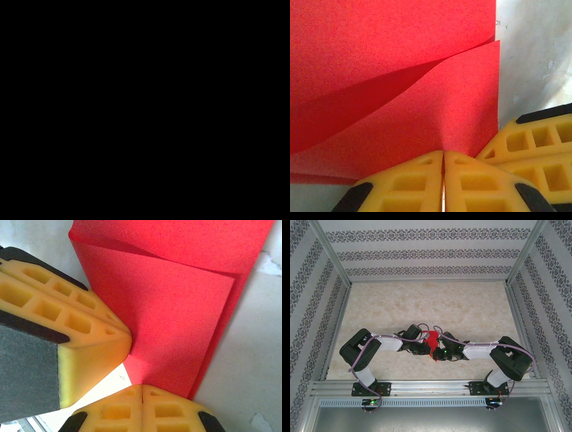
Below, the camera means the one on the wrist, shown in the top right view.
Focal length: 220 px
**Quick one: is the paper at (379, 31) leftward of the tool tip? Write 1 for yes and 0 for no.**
1

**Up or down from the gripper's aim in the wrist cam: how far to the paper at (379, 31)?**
Up 58 mm

